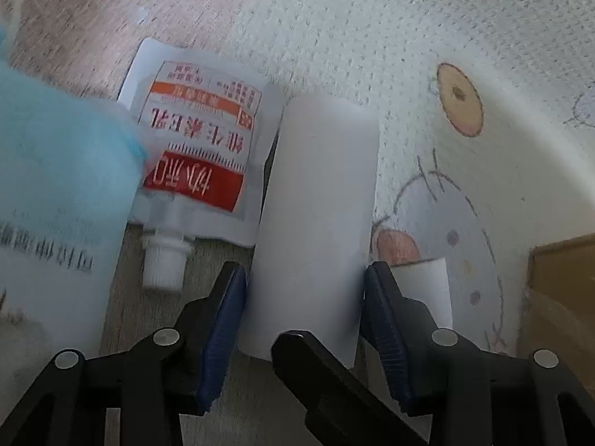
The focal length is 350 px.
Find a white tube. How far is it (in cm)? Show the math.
Location: (318, 201)
Opposite edges: (260, 220), (370, 238)
Span in pixels = √((370 − 260)² + (238 − 220)²) = 111 px
Real span ≈ 4.1 cm
Depth = focal length × real span ÷ span in pixels = 350 × 4.1 ÷ 111 = 12.9 cm
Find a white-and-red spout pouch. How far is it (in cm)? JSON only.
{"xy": [198, 162], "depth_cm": 12.6}
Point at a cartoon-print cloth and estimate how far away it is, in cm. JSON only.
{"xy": [432, 2], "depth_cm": 23.1}
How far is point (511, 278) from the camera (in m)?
0.221
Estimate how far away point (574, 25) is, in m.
0.207
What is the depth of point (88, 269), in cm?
7.6
